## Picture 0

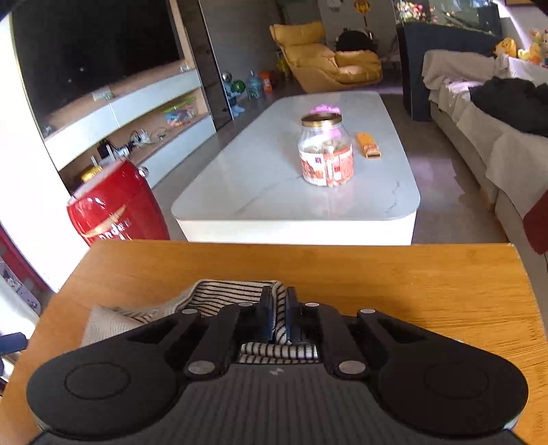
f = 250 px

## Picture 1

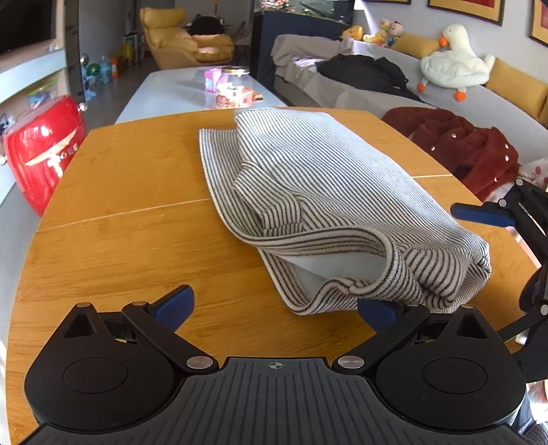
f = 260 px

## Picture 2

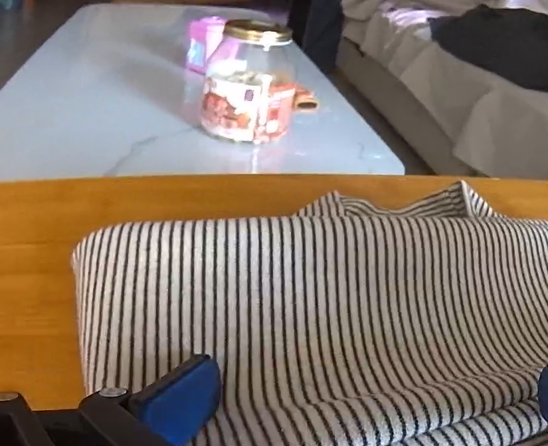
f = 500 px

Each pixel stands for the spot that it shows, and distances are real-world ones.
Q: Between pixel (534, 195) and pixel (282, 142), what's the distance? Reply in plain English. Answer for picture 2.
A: A string stretched from pixel (534, 195) to pixel (282, 142) would measure 36.7 centimeters.
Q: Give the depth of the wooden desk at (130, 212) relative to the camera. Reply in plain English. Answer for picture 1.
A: Seen from the camera, the wooden desk at (130, 212) lies at a depth of 21.9 centimeters.
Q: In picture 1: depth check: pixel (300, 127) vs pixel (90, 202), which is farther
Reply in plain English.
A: In terms of distance to the camera, between pixel (300, 127) and pixel (90, 202) the larger belongs to pixel (300, 127).
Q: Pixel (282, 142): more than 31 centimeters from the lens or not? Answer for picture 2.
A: yes
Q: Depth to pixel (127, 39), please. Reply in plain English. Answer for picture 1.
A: The range from the camera to pixel (127, 39) is 378.3 centimeters.
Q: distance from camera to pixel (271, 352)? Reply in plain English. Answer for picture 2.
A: From where the picture was taken, pixel (271, 352) is about 15.1 centimeters away.
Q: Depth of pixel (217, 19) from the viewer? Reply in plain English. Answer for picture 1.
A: From the look of it, pixel (217, 19) is 284.8 centimeters from the camera.
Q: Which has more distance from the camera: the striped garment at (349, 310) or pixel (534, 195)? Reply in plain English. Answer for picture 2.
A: Of the pair pixel (534, 195) and the striped garment at (349, 310), the one farther out is pixel (534, 195).
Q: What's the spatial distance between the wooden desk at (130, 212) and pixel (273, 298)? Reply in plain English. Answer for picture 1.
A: The straight-line distance between the wooden desk at (130, 212) and pixel (273, 298) is 15.8 centimeters.
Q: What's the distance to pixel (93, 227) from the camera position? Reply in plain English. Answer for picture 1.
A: From the look of it, pixel (93, 227) is 20.0 centimeters from the camera.
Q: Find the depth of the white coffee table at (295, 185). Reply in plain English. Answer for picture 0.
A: The estimated depth of the white coffee table at (295, 185) from the camera is 57.2 centimeters.
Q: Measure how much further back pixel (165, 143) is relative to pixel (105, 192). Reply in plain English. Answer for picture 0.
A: Behind pixel (105, 192), at a greater camera distance, sits pixel (165, 143), by 135.0 centimeters.
